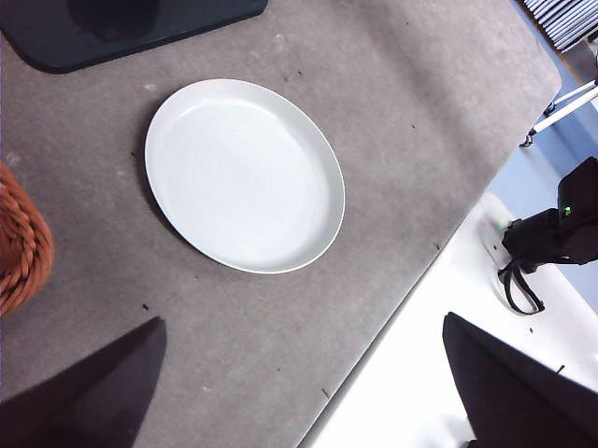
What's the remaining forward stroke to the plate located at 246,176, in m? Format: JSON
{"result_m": 0.269}

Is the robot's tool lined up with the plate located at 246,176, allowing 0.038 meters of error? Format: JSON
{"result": false}

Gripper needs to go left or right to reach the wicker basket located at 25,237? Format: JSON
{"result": "left"}

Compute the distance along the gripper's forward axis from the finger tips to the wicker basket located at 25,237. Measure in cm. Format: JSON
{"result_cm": 10.5}

